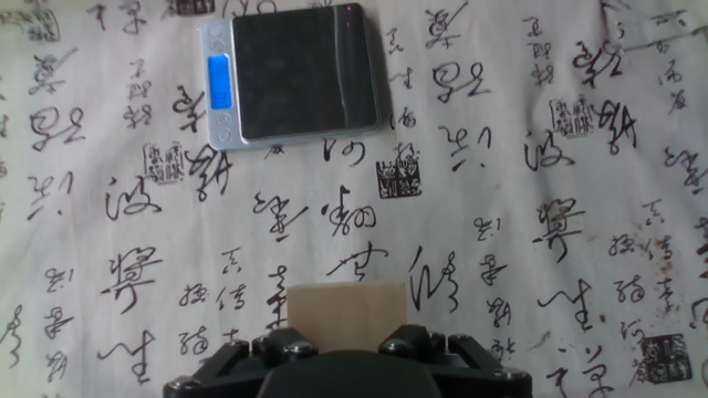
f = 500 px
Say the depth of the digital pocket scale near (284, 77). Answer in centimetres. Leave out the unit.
36.2

